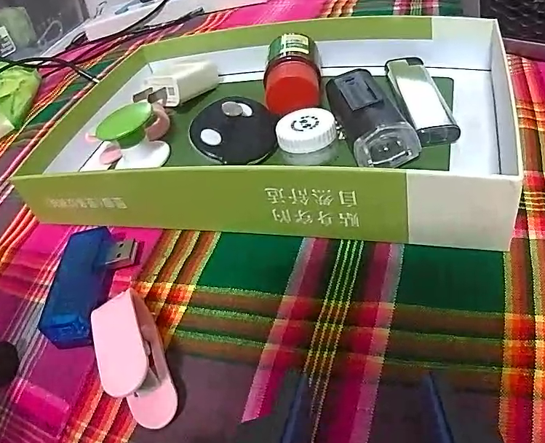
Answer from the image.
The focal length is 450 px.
red-capped jar (x, y): (x=292, y=78)
